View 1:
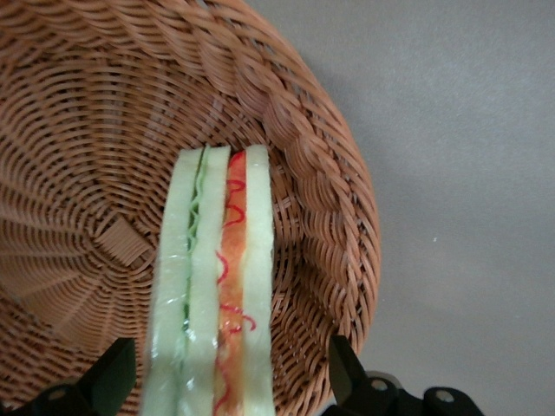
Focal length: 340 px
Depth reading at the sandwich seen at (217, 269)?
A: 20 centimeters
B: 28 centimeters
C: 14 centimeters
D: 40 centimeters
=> C
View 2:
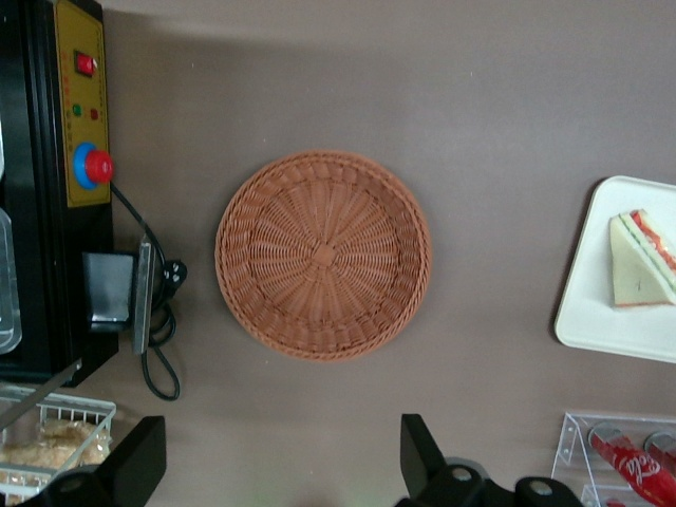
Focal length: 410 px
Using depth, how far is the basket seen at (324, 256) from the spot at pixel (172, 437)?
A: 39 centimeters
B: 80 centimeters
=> A
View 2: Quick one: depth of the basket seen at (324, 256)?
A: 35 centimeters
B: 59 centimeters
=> B
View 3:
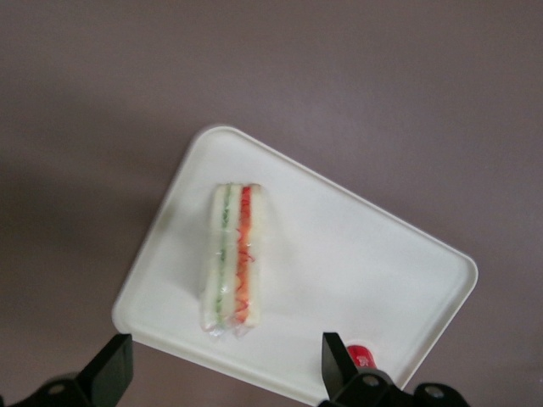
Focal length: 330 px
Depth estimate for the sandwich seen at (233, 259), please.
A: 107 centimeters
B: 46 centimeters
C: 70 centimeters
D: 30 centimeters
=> D
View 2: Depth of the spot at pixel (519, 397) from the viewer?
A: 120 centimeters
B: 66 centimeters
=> B
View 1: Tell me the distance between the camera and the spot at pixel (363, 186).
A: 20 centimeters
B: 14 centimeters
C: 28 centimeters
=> B
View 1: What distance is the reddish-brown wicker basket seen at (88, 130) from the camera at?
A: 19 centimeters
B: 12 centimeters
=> A
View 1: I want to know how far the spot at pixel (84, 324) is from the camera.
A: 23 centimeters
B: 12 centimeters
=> A
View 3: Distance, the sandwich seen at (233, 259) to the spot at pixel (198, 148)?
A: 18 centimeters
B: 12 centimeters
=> B
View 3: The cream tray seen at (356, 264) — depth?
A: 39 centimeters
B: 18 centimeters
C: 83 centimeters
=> A
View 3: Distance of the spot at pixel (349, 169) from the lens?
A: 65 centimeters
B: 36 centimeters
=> B
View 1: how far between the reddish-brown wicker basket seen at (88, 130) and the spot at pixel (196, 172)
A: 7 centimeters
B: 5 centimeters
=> A
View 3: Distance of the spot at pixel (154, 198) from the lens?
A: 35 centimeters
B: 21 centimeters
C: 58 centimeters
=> A
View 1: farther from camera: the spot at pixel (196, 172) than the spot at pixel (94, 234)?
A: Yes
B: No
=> B
